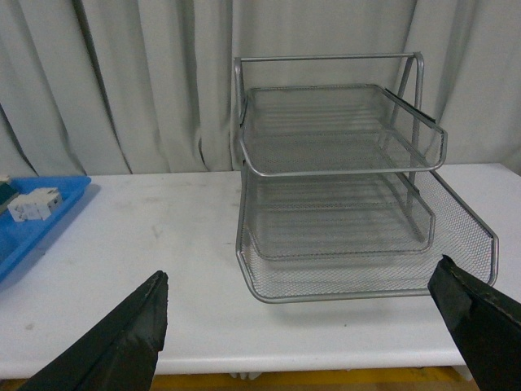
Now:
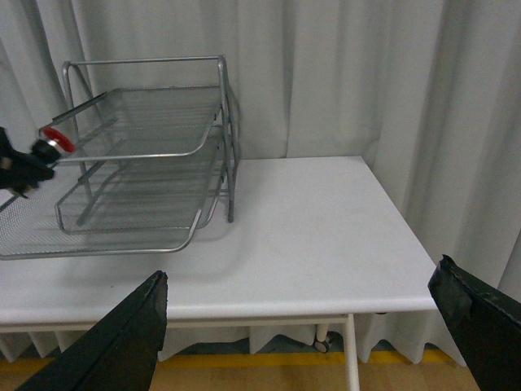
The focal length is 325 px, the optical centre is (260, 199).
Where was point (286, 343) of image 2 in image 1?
hidden
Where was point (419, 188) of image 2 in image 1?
hidden
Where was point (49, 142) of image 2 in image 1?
moved
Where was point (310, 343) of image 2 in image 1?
hidden
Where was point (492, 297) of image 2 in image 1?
on the gripper
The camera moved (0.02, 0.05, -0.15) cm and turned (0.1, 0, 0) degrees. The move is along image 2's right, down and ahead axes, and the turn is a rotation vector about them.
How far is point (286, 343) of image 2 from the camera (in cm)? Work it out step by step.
Same point in image 1: hidden, so can't triangulate
Depth: about 112.8 cm
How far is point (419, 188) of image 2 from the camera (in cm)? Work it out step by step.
Same point in image 1: hidden, so can't triangulate
Depth: about 77.5 cm
